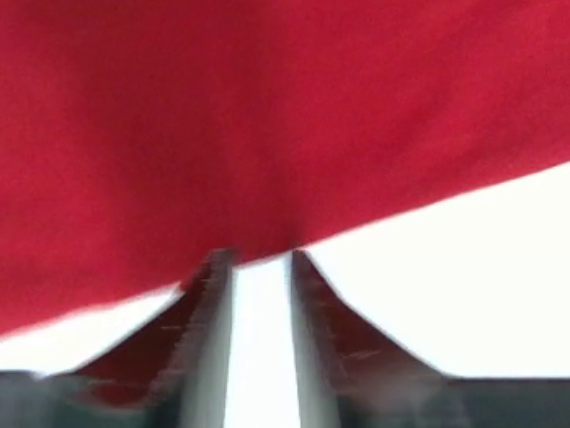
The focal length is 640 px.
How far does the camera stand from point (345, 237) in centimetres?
15.4

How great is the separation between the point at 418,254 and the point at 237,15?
0.240ft

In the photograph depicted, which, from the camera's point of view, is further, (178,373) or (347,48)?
(347,48)

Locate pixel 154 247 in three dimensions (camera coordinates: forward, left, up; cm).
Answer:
(14.9, 3.1, -0.8)

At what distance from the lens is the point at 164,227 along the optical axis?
0.15m

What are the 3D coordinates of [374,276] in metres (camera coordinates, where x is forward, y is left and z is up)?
(0.161, -0.022, -0.016)

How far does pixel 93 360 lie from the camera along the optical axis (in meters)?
0.09

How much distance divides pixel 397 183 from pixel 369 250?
24 millimetres

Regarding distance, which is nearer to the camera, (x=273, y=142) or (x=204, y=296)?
(x=204, y=296)

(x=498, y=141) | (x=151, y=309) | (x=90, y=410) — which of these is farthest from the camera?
(x=151, y=309)

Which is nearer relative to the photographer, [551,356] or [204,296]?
[204,296]

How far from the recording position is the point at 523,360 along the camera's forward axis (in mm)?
174

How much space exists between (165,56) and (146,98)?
1.0cm

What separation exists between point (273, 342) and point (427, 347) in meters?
0.04

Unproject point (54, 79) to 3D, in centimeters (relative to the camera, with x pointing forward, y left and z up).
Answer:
(13.2, 4.9, 2.8)

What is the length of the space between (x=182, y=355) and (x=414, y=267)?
88mm

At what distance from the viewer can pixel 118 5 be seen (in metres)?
0.12

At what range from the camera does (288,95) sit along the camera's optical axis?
0.13m

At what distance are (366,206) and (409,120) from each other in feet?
0.07

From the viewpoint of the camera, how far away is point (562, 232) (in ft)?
0.52

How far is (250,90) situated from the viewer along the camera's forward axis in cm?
13.3

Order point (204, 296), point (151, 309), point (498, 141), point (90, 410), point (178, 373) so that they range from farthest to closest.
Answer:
1. point (151, 309)
2. point (498, 141)
3. point (204, 296)
4. point (178, 373)
5. point (90, 410)

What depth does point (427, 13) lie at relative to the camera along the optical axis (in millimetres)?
125
